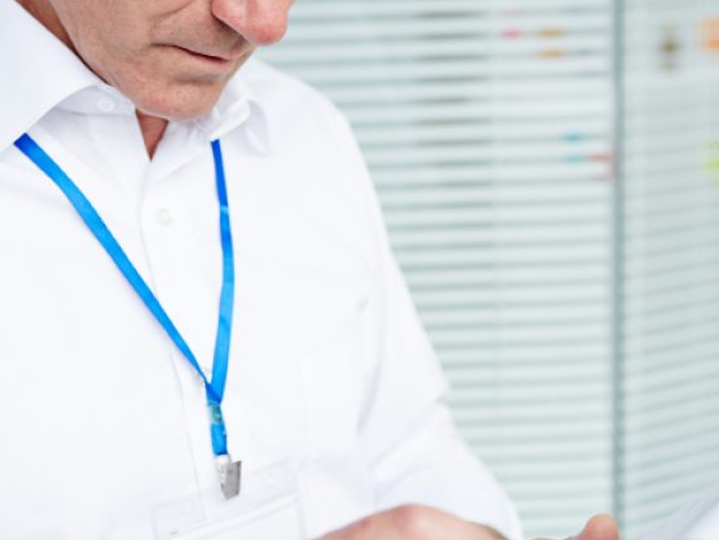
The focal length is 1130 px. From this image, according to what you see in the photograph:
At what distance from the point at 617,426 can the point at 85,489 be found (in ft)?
4.75

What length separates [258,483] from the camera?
1137 mm

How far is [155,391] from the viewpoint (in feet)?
3.56

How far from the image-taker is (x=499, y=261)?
2170mm

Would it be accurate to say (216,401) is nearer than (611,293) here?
Yes

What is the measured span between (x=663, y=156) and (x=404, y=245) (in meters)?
0.54

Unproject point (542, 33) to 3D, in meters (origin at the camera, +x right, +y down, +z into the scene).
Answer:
(0.34, -0.44, 2.07)

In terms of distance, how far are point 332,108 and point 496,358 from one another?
0.95 meters

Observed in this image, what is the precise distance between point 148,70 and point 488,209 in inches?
47.4

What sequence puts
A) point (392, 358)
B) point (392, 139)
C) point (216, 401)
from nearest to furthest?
point (216, 401), point (392, 358), point (392, 139)

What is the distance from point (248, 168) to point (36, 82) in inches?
11.3

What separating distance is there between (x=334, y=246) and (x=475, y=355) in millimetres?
976

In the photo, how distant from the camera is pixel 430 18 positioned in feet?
6.72

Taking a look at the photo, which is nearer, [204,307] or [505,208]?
[204,307]

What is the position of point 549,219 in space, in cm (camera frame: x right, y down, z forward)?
(37, -10, 216)

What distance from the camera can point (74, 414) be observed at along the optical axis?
1.05 m

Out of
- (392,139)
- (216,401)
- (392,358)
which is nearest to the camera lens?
(216,401)

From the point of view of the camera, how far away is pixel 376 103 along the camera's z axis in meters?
2.06

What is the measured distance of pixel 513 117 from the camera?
6.88ft

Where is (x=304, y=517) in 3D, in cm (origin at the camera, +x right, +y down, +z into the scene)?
(-6, 25, 117)

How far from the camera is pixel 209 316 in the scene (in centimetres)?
114

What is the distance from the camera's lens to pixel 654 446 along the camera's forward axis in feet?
7.56

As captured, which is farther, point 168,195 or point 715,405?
point 715,405
